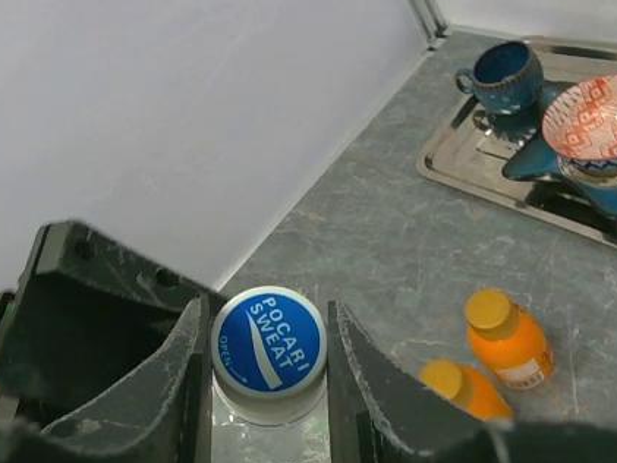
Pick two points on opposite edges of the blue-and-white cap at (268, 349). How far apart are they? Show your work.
Actual size ≈ 2.7 cm
Endpoints: (268, 286), (268, 397)
Size in the image = 397 - 286 = 111 px
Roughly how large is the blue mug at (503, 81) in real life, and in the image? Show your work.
Actual size ≈ 9.1 cm
Endpoints: (485, 53), (523, 110)
Size in the image = √((523 - 485)² + (110 - 53)²) = 69 px
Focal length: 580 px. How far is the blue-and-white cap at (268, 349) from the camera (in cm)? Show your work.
Distance from the camera = focal length · actual size / size in the image = 580 · 2.7 / 111 = 14.1 cm
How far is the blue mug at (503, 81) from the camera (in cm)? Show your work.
Distance from the camera = focal length · actual size / size in the image = 580 · 9.1 / 69 = 76.5 cm
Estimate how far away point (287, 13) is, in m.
0.826
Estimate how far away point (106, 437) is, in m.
0.069
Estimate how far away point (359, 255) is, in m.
0.756
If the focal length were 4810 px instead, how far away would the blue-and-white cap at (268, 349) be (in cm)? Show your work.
Distance from the camera = focal length · actual size / size in the image = 4810 · 2.7 / 111 = 117.0 cm
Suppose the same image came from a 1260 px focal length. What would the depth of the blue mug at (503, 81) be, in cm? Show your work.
Distance from the camera = focal length · actual size / size in the image = 1260 · 9.1 / 69 = 166.2 cm
